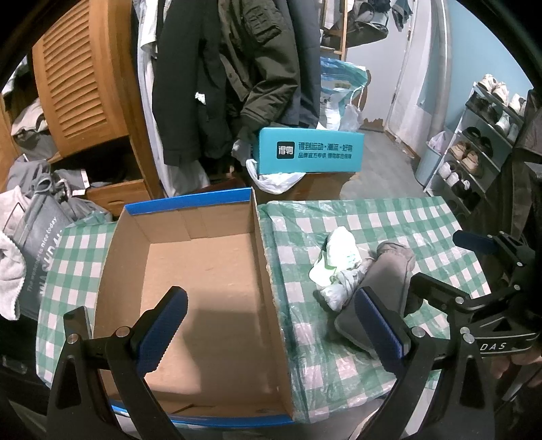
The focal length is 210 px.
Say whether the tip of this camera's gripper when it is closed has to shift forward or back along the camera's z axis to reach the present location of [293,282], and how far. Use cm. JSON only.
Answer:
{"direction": "forward", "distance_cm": 19.7}

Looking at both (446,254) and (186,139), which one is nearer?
(446,254)

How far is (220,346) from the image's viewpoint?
0.873 feet

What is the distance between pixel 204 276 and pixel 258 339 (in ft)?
0.456

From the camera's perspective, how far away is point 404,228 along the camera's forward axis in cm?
43.4

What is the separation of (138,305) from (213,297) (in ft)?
0.466

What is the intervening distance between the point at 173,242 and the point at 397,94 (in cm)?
203.4

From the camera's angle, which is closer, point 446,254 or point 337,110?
point 446,254

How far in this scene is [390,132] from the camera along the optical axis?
62.54 inches

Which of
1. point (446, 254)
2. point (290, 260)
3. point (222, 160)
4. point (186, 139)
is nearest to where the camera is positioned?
point (290, 260)

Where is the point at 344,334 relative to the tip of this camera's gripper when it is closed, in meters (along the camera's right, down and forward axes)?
(0.105, 0.114, 0.118)

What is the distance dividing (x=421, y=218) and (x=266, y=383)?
532 mm

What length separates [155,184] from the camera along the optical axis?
77.2cm

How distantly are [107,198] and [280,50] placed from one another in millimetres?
880

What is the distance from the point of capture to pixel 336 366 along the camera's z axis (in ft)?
0.811

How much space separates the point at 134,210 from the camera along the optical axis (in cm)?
29.9

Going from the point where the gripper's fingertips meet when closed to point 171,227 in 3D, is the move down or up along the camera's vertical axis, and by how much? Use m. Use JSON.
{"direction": "up", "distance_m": 0.035}

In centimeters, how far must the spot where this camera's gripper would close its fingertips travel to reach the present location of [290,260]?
22.6

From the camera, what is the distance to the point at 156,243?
1.212 ft

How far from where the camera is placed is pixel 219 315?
0.973 feet

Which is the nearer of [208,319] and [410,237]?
[208,319]

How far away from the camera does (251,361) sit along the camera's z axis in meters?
0.255

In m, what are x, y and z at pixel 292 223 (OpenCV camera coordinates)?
(0.044, -0.010, 0.404)

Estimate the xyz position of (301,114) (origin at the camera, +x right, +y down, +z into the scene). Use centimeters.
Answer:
(9.4, -34.0, 54.8)

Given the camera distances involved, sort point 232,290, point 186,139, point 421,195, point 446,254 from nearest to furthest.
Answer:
point 232,290 → point 446,254 → point 186,139 → point 421,195

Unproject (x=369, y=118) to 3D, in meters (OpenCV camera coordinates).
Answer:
(0.922, -1.009, 1.564)

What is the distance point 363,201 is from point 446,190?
1.116m
